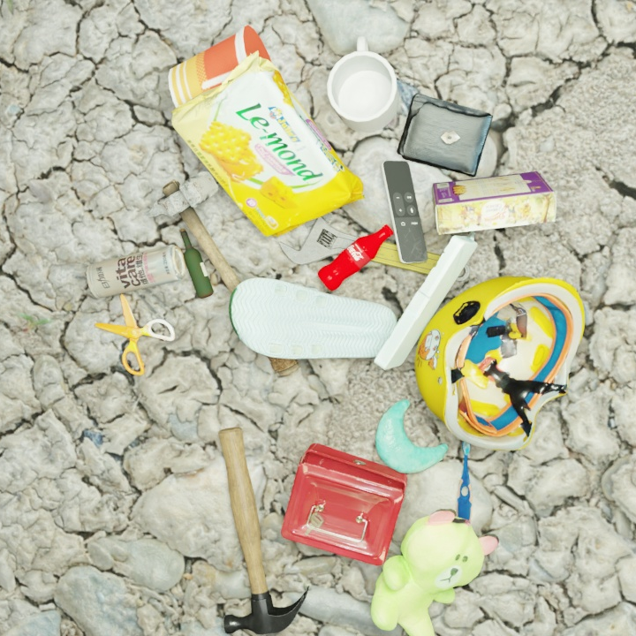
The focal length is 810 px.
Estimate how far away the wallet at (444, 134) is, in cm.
112.4
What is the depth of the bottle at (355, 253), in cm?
112.8
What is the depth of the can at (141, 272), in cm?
118.7
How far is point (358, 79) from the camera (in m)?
1.058
